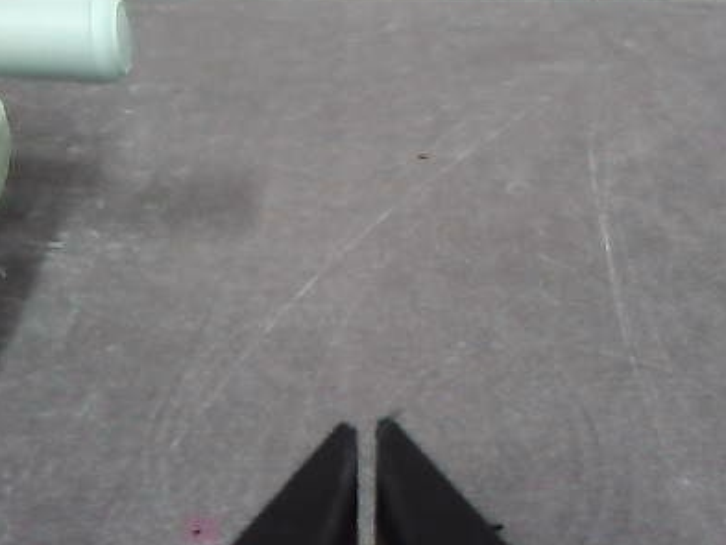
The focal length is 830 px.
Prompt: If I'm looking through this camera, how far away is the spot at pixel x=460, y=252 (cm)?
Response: 38.0 centimetres.

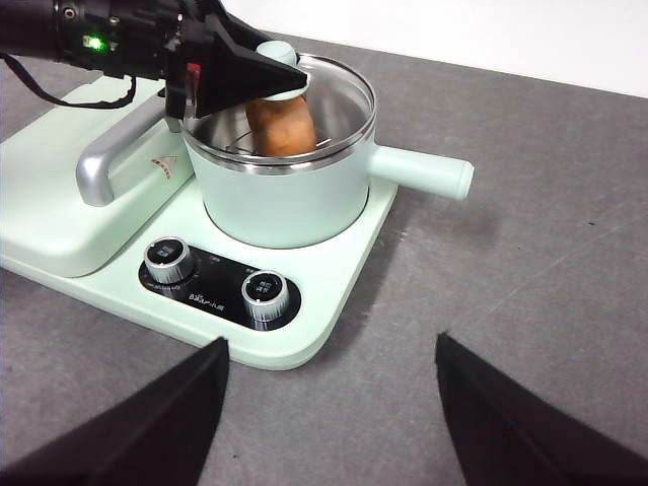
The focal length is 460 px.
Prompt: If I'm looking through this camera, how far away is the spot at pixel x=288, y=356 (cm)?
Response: 31.7 centimetres.

